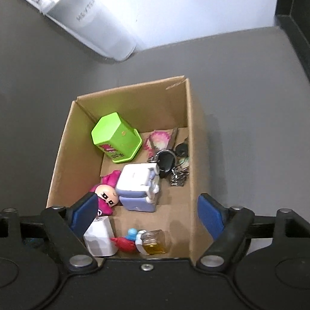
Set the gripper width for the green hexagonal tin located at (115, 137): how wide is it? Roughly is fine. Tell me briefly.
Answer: Probably around 7 cm.
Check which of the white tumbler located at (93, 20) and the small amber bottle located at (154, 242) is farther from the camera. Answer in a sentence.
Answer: The white tumbler is the more distant one.
